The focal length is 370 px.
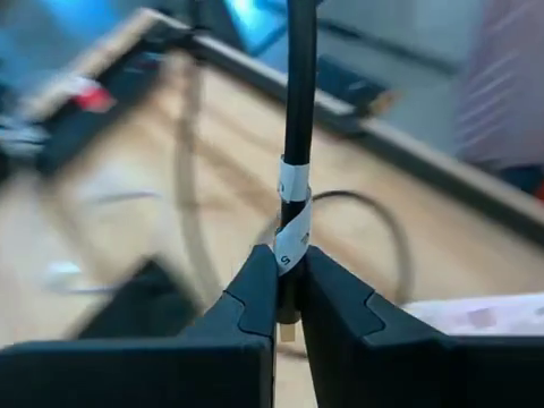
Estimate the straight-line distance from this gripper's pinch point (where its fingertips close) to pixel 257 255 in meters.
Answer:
0.019

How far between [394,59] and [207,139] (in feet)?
4.561

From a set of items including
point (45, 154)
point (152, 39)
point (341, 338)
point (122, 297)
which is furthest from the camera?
point (152, 39)

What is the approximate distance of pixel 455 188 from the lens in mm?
370

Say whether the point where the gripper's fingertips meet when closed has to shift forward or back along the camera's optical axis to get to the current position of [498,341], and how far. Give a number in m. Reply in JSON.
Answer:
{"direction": "back", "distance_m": 0.072}

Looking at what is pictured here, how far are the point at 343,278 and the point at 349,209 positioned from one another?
32.0 centimetres

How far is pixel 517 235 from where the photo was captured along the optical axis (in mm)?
337

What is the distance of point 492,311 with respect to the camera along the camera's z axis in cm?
28.1

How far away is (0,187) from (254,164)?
1.365 feet

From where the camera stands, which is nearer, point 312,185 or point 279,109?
point 312,185

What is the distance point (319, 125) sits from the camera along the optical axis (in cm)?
46.3

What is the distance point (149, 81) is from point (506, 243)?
0.546 metres

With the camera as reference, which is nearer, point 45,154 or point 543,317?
point 543,317

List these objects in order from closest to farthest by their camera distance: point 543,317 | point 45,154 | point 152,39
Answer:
point 543,317
point 45,154
point 152,39

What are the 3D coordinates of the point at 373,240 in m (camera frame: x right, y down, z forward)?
(0.101, 0.037, 0.371)

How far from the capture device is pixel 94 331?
15.57 inches

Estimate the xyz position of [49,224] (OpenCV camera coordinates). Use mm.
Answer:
(-304, 29, 494)

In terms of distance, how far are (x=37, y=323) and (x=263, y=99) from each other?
15.57 inches

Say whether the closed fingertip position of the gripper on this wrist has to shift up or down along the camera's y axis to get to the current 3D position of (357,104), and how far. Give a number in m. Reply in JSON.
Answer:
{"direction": "up", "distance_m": 0.136}

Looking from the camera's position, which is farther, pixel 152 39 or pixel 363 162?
pixel 152 39

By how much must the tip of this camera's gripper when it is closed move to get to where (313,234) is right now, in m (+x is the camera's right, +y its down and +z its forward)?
(0.035, 0.014, 0.282)

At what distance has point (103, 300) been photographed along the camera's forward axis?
0.413m

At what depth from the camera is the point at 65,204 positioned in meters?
0.506

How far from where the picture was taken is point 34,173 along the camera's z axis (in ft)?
1.826

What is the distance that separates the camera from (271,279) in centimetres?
8.1

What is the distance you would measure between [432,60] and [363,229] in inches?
57.00

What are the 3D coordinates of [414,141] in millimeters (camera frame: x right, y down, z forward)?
(157, -70, 410)
